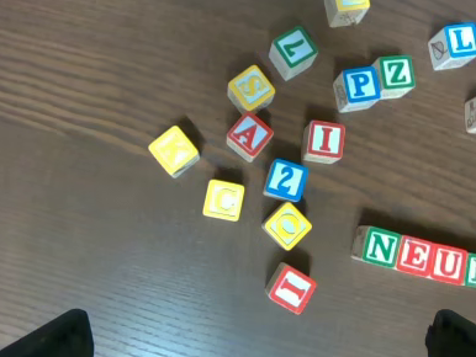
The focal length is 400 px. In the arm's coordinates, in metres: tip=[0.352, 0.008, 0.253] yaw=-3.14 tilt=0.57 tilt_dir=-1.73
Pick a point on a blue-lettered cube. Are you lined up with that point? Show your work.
Blue-lettered cube: at (455, 46)
Spot straight below the gripper: (224, 261)
Offset right in the image ≈ 0.200 m
Offset up in the image ≈ 0.195 m
Image right, in the arm's axes = (cos(yaw), sin(yaw)) = (cos(-3.14), sin(-3.14)) = (-1.000, -0.002)
Image up, in the arm's axes = (-sin(yaw), cos(yaw)) = (0.002, -1.000)
Move = offset right × image right + offset up × image up = 0.200 × (-1.000, -0.002) + 0.195 × (0.002, -1.000) = (-0.200, -0.195) m
New position = tip + move = (0.352, 0.008) + (-0.200, -0.195) = (0.152, -0.187) m
Distance to move = √((-0.200)² + (-0.195)²) = 0.279 m
Lined up (within 0.02 m)? 0.279 ≥ 0.02, so no
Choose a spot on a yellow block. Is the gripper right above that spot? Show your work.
Yellow block: at (287, 227)
Spot straight below the gripper: (224, 261)
Offset right in the image ≈ 0.051 m
Offset up in the image ≈ 0.031 m
Image right, in the arm's axes = (cos(yaw), sin(yaw)) = (cos(-3.14), sin(-3.14)) = (-1.000, -0.002)
Image up, in the arm's axes = (-sin(yaw), cos(yaw)) = (0.002, -1.000)
Move = offset right × image right + offset up × image up = 0.051 × (-1.000, -0.002) + 0.031 × (0.002, -1.000) = (-0.051, -0.031) m
New position = tip + move = (0.352, 0.008) + (-0.051, -0.031) = (0.301, -0.023) m
Distance to move = √((-0.051)² + (-0.031)²) = 0.060 m
Lined up (within 0.02 m)? 0.060 ≥ 0.02, so no
